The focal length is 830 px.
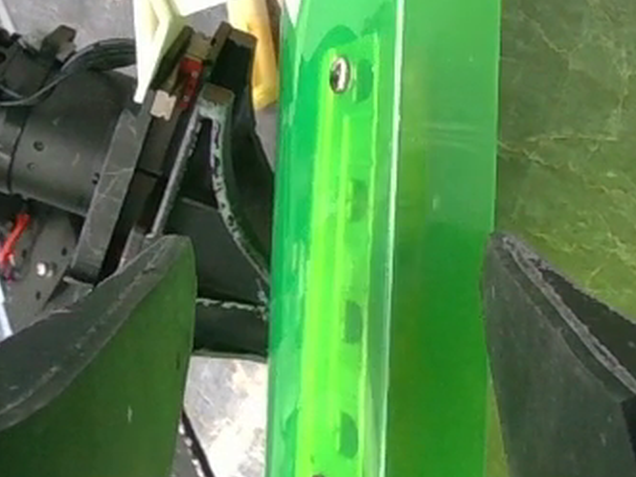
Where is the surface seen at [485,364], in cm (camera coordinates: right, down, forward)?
(3.2, 2.4, 16.1)

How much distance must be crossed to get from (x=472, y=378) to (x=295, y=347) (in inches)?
1.58

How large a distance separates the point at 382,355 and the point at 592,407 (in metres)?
0.074

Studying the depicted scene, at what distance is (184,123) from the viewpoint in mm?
280

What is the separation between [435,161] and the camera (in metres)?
0.159

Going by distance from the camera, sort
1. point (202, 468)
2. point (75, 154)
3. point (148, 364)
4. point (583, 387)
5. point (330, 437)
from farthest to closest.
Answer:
point (202, 468), point (75, 154), point (330, 437), point (148, 364), point (583, 387)

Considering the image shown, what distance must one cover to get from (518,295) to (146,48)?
18.3 cm

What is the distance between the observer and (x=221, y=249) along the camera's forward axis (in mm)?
300

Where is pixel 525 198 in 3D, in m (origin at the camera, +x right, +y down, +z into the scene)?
(0.079, -0.015, 0.311)

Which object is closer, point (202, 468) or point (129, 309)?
point (129, 309)

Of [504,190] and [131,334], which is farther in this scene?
[504,190]

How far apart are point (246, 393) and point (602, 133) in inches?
8.43

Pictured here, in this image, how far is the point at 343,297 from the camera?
0.167m

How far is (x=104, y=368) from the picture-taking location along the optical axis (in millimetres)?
96

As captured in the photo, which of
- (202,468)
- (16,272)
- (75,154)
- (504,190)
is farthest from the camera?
(16,272)

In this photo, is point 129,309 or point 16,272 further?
point 16,272

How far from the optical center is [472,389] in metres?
0.160

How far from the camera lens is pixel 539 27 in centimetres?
31.4

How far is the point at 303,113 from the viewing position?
18.5 centimetres

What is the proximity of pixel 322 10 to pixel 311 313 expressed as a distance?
6.6 centimetres

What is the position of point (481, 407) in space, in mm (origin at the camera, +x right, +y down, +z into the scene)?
(31, 32, 161)

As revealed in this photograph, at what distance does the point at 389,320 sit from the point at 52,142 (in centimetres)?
18.0

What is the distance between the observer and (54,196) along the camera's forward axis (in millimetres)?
305
